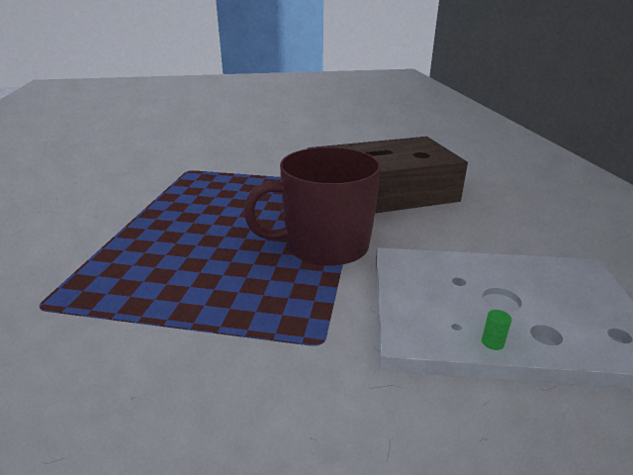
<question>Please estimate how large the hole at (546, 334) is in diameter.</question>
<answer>Around 2.2 cm.</answer>
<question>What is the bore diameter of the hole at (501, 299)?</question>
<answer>Around 3.1 cm.</answer>
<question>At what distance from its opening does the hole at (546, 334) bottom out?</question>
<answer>Around 1.1 cm.</answer>
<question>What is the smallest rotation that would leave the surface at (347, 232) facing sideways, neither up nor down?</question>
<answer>Around 4°.</answer>
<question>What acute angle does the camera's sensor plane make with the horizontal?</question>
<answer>Around 59°.</answer>
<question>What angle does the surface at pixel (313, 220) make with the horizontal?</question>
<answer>Around 87°.</answer>
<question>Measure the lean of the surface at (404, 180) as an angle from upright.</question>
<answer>Around 0°.</answer>
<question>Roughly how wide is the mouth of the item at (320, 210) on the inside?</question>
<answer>Around 9.1 cm.</answer>
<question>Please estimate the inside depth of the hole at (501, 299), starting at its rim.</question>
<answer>Around 0.6 cm.</answer>
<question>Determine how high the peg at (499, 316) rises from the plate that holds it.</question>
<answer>Around 2.4 cm.</answer>
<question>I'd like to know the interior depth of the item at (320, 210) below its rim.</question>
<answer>Around 8.6 cm.</answer>
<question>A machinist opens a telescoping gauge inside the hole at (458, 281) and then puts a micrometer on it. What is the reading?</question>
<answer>Around 1.2 cm.</answer>
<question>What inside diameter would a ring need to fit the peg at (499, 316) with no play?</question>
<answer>Around 1.6 cm.</answer>
